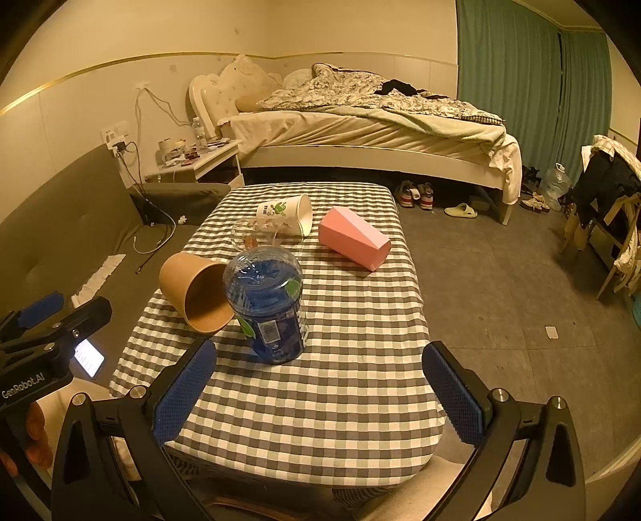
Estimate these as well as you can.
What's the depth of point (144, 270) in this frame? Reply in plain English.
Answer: The distance from the camera to point (144, 270) is 27.5 inches.
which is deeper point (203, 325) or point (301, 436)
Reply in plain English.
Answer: Measured from the camera, the farther of point (203, 325) and point (301, 436) is point (203, 325).
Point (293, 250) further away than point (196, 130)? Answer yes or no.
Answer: no
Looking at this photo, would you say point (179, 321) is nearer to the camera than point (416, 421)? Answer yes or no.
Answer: no
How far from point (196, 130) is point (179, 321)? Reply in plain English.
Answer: The straight-line distance between point (179, 321) and point (196, 130) is 46.8 inches.
